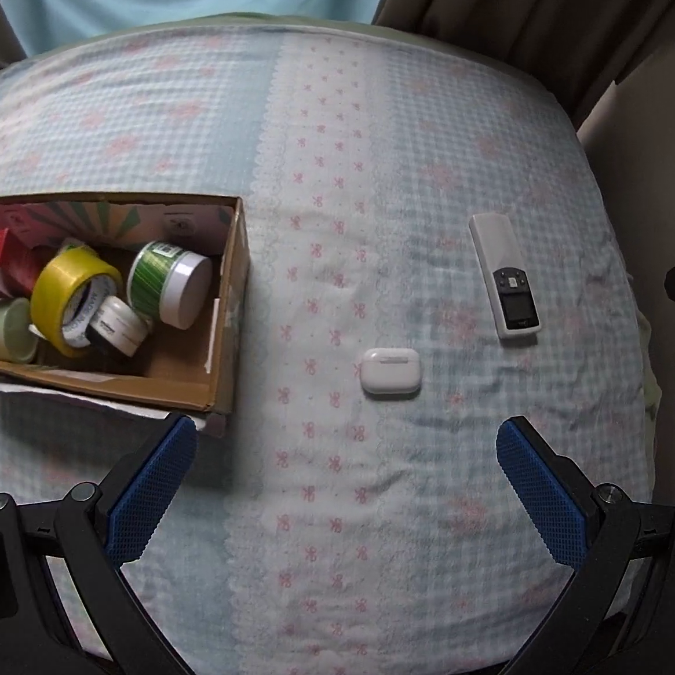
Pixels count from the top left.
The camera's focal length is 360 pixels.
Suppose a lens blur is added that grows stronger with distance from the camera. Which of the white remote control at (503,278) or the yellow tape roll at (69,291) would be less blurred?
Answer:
The yellow tape roll.
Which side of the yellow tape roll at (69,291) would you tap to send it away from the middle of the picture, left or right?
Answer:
Right.
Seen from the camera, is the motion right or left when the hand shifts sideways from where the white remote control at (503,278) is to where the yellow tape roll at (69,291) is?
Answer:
Left.
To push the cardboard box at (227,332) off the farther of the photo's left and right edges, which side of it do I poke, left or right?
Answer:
Left.
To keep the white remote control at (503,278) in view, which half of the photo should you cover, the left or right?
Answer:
Left.
